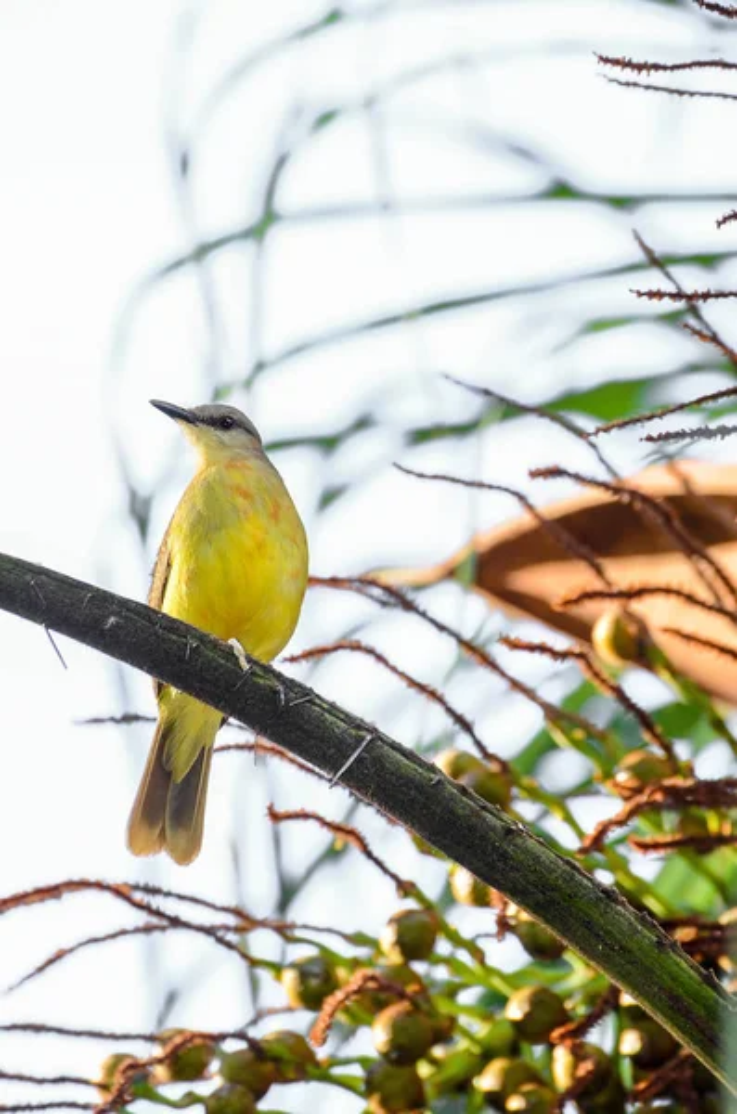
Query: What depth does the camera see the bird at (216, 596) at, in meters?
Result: roughly 1.053 m
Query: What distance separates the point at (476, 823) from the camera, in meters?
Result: roughly 0.680 m
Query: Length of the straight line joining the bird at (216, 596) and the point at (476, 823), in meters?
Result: roughly 0.388 m
